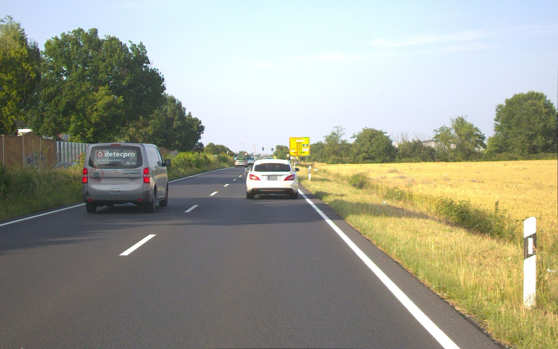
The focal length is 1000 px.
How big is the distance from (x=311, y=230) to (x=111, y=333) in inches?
463

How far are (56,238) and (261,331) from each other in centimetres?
1019

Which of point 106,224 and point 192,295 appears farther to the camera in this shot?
point 106,224

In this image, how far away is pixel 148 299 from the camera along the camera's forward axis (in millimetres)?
10635

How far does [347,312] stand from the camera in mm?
9664

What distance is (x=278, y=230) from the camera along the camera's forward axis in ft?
65.7

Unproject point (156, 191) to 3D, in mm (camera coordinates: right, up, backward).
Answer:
(-3120, -539, -25801)

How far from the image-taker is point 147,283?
11773 millimetres

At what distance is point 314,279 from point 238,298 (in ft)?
6.28

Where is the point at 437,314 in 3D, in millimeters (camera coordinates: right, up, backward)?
(1532, -1365, -9539)

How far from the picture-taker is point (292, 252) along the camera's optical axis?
1565 centimetres

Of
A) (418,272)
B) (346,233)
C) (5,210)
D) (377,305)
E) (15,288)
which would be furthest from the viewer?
(5,210)

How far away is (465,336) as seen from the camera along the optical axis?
837 cm

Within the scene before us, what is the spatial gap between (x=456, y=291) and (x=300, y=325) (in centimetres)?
280

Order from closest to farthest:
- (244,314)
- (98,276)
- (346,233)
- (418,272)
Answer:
1. (244,314)
2. (98,276)
3. (418,272)
4. (346,233)

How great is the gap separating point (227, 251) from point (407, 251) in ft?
9.56

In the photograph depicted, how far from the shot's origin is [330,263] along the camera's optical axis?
46.5ft

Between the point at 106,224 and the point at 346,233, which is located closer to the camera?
the point at 346,233

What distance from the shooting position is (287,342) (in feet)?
26.8

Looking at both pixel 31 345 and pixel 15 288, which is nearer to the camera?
pixel 31 345

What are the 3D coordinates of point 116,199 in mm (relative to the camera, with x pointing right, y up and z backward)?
(-4004, -702, -24830)

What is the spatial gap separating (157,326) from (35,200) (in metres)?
20.4

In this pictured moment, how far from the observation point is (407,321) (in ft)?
30.1
